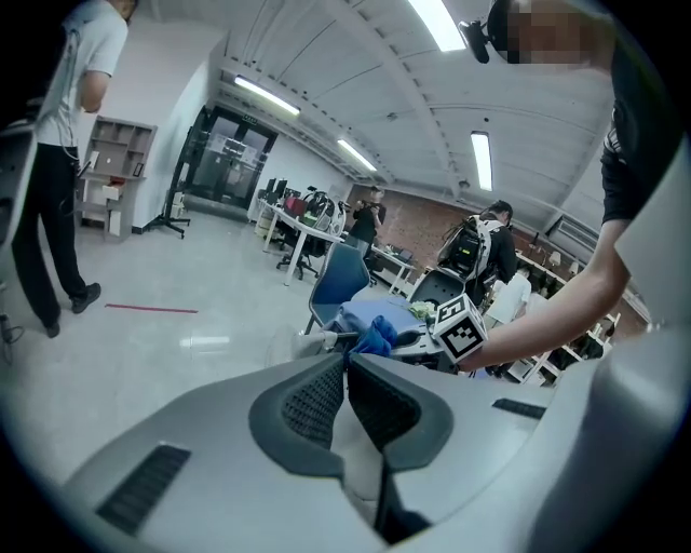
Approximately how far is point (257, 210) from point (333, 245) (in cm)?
444.9

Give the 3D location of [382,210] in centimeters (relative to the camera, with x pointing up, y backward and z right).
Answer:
(97.5, -237.0, 57.4)

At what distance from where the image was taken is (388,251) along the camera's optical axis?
4275 millimetres

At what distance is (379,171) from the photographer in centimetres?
404.9

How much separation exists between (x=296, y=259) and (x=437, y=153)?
2.806m

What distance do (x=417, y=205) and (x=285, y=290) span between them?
3.965 m

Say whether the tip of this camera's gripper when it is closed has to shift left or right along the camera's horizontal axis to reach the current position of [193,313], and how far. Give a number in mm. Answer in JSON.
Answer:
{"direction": "left", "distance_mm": 1119}

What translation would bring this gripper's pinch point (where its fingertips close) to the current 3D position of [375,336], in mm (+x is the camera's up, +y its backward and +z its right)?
(-62, -180, 48)

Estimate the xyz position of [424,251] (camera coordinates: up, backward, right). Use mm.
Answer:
(564, -3793, 1969)

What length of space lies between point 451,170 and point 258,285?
3.765 m

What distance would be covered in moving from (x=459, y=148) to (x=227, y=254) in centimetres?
393.7

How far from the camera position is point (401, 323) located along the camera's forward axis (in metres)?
0.701

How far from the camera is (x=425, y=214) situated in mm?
3842

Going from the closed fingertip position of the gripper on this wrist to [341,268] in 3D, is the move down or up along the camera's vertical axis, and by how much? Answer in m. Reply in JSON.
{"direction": "up", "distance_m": 0.088}

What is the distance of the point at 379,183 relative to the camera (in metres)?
4.787

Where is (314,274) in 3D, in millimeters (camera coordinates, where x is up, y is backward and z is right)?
(-16, -2718, -509)

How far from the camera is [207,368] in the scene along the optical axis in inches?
26.65

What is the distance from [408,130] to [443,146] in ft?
2.178

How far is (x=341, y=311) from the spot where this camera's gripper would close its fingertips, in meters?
0.507

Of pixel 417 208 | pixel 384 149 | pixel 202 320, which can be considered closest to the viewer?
pixel 202 320

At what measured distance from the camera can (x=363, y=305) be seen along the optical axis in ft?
2.313

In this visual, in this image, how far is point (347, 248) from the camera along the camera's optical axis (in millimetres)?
1045

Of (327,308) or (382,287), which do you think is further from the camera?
(382,287)

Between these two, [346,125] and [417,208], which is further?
[417,208]

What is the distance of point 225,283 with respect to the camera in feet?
4.727

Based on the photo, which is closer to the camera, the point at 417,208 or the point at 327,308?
the point at 327,308

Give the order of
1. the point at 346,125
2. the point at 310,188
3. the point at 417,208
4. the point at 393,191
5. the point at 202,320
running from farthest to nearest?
the point at 393,191 → the point at 417,208 → the point at 346,125 → the point at 310,188 → the point at 202,320
